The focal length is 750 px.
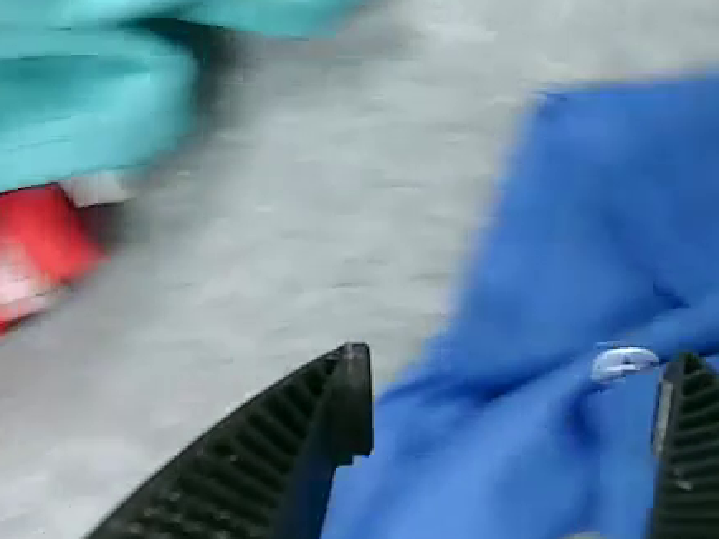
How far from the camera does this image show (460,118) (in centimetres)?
24.7

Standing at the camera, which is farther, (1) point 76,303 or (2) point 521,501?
(1) point 76,303

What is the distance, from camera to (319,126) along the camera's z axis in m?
0.253

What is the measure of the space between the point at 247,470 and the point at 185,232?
0.166m

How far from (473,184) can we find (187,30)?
114 millimetres

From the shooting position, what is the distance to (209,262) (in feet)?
0.828

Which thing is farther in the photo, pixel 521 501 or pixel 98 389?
pixel 98 389

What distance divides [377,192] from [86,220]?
9.9cm

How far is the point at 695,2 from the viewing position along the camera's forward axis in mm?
241

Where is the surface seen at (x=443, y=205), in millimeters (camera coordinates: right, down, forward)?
(28, -21, 244)

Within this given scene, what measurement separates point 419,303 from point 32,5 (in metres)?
0.144

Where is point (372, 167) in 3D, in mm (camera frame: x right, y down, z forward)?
(4, -34, 249)

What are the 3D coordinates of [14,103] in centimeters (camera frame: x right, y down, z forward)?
(-10.0, -4.8, 22.2)

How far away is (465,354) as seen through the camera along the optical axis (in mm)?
234

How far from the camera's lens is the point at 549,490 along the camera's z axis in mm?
217

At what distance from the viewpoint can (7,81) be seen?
224 mm

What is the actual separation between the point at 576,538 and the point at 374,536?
0.200ft

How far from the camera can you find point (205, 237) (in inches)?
9.99

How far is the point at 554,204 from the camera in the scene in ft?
0.784

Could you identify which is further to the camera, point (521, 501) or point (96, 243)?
point (96, 243)

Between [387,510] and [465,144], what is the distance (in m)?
0.117
